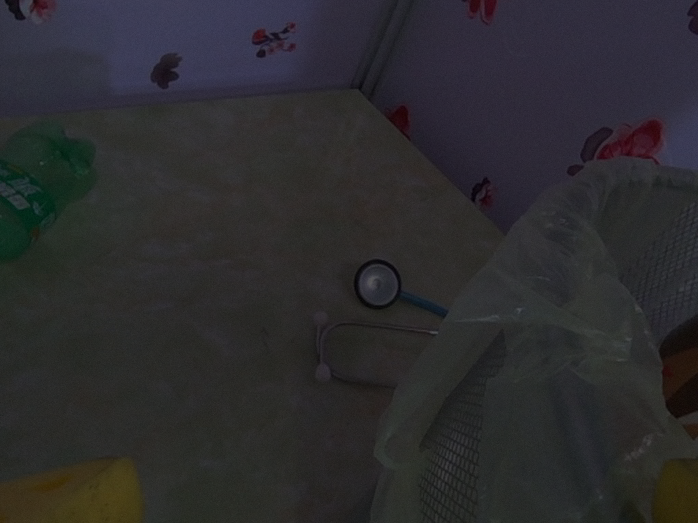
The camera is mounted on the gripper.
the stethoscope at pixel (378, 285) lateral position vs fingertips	2 cm to the left
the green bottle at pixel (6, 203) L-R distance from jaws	26 cm to the left
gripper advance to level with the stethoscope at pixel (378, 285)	36 cm
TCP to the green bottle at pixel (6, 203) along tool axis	26 cm
